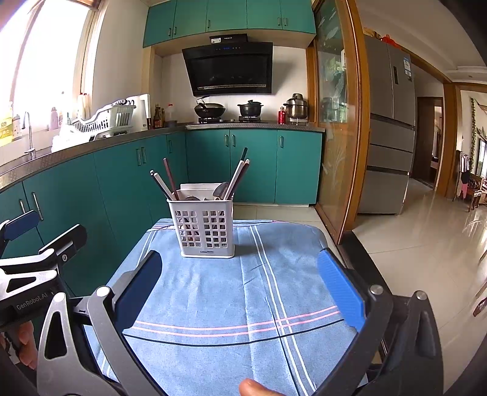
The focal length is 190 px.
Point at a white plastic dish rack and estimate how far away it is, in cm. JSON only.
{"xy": [203, 224], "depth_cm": 41.7}
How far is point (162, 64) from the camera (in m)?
1.79
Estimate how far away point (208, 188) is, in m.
0.46
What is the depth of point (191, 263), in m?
0.43
